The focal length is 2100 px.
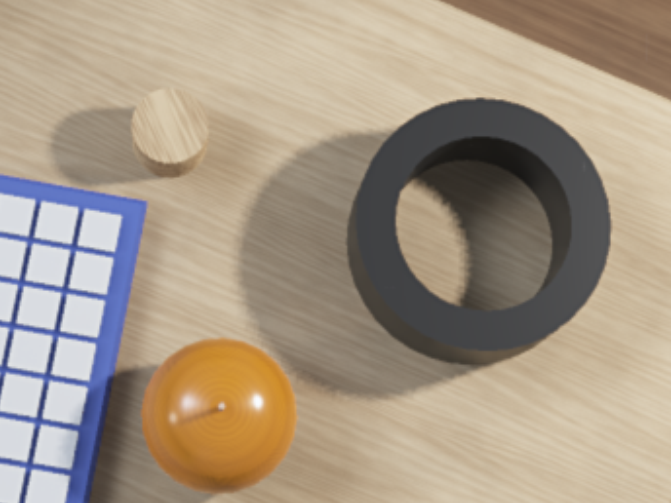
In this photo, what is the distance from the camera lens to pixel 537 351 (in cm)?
94.1

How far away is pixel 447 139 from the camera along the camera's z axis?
0.905 meters

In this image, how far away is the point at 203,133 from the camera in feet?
2.999

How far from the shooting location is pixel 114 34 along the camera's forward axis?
0.951 meters
